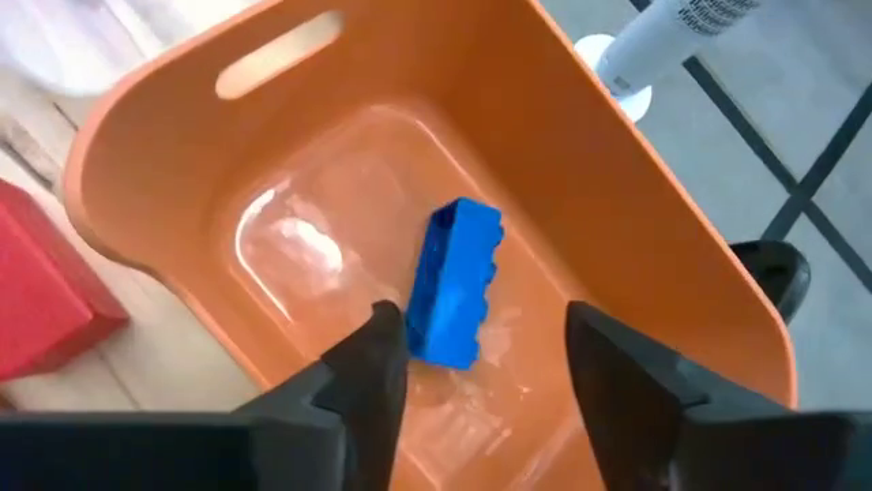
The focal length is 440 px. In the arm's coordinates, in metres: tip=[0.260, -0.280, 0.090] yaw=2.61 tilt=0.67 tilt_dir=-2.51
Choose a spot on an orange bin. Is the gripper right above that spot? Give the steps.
Orange bin: pixel (641, 177)
Spot straight below the gripper: (421, 338)
Error right in the picture ≈ 0.071 m
Error up in the picture ≈ 0.057 m
Picture right, in the arm's axes = (cos(yaw), sin(yaw)) = (cos(2.61), sin(2.61)) = (-0.862, 0.507)
Picture up, in the arm's axes = (-sin(yaw), cos(yaw)) = (-0.507, -0.862)
Move = error right × picture right + error up × picture up = 0.071 × (-0.862, 0.507) + 0.057 × (-0.507, -0.862) = (-0.090, -0.013) m
Goal = tip + move = (0.260, -0.280) + (-0.090, -0.013) = (0.170, -0.293) m
Length of the move = √((-0.090)² + (-0.013)²) = 0.091 m
Lined up (within 0.02 m)? 0.091 ≥ 0.02, so no
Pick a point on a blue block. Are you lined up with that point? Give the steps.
Blue block: pixel (457, 278)
Spot straight below the gripper: (421, 338)
Error right in the picture ≈ 0.013 m
Error up in the picture ≈ 0.023 m
Picture right, in the arm's axes = (cos(yaw), sin(yaw)) = (cos(2.61), sin(2.61)) = (-0.862, 0.507)
Picture up, in the arm's axes = (-sin(yaw), cos(yaw)) = (-0.507, -0.862)
Move = error right × picture right + error up × picture up = 0.013 × (-0.862, 0.507) + 0.023 × (-0.507, -0.862) = (-0.023, -0.013) m
Goal = tip + move = (0.260, -0.280) + (-0.023, -0.013) = (0.237, -0.293) m
Length of the move = √((-0.023)² + (-0.013)²) = 0.026 m
Lined up (within 0.02 m)? 0.026 ≥ 0.02, so no
